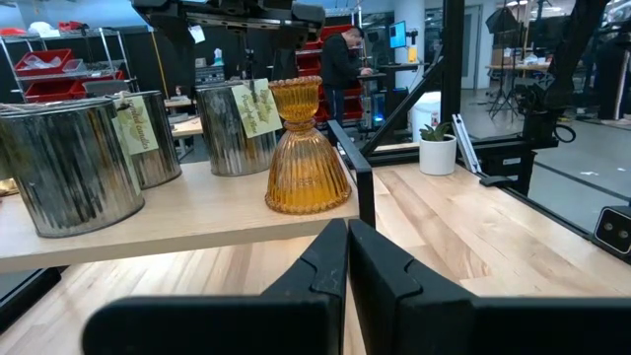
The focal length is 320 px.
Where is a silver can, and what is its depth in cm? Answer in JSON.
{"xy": [69, 162], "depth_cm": 21.7}
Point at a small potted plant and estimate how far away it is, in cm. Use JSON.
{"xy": [437, 147], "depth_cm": 67.0}
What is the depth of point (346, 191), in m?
0.23
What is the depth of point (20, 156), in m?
0.21
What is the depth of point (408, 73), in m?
3.56
